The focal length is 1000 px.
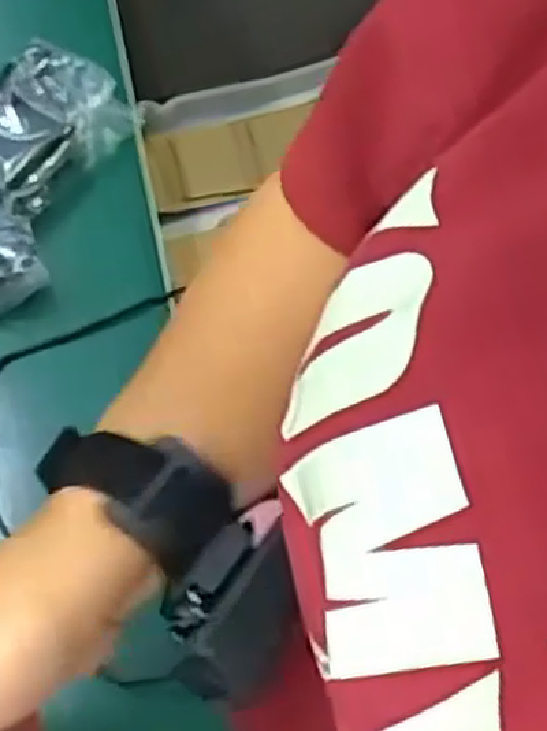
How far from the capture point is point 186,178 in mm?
1157

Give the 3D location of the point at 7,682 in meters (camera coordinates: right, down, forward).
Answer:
(-0.075, 0.089, 0.285)

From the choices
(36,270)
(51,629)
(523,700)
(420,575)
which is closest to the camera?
(523,700)

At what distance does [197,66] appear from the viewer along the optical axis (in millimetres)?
1064

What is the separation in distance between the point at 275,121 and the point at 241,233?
80.7cm

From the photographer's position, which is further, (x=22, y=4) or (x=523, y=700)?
(x=22, y=4)

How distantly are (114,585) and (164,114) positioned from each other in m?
0.869

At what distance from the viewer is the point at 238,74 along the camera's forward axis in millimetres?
1097

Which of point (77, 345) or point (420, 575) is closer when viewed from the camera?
point (420, 575)

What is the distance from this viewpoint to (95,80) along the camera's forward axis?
0.650 m

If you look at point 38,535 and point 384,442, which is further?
point 38,535

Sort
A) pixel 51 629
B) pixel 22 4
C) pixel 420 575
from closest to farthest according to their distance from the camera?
1. pixel 420 575
2. pixel 51 629
3. pixel 22 4

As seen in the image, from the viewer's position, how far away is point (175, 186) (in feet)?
3.799

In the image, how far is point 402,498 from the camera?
0.775 feet

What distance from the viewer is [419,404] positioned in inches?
9.17

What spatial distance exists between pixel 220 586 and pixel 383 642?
0.105 metres

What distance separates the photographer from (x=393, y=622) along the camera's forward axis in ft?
0.779

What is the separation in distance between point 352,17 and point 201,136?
0.209 metres

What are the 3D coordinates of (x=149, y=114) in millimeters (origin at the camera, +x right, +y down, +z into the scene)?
(-137, -278, 1093)

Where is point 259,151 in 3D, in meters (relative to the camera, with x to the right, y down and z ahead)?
(-0.017, -0.250, 1.160)

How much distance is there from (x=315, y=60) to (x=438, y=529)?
3.161 feet

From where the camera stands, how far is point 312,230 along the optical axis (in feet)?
1.141

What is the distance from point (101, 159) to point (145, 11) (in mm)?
389
